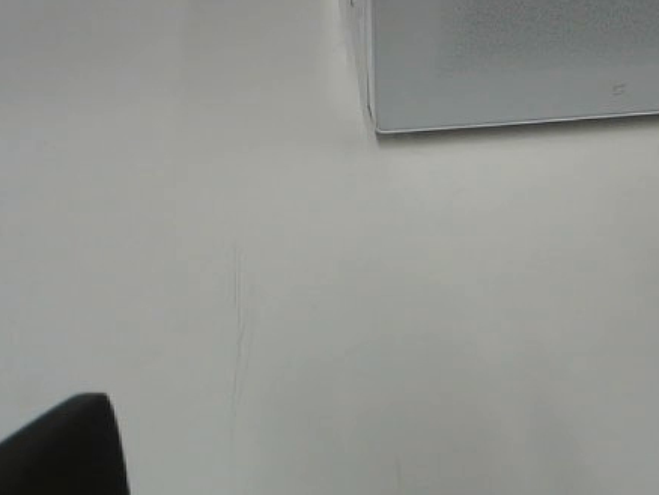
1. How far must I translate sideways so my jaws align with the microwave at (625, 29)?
With respect to the gripper tips, the lateral displacement of the microwave at (625, 29) is 0.138 metres right.
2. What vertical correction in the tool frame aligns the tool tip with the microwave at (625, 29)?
In the end effector's frame, the microwave at (625, 29)'s up/down displacement from the approach line is 0.035 metres up.
